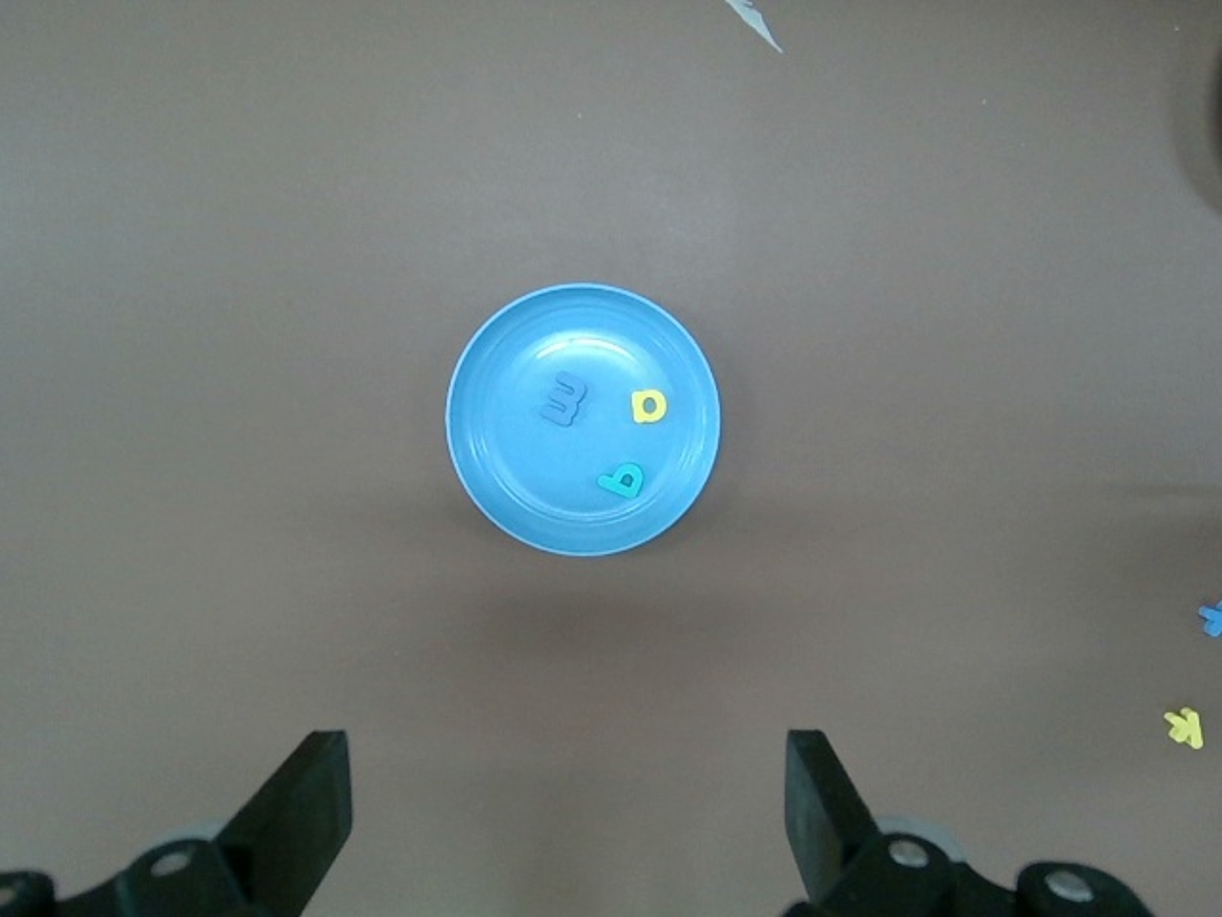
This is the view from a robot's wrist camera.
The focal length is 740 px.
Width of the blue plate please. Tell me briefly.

I'd say 19.6 centimetres.

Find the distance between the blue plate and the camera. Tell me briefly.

Maybe 55.1 centimetres.

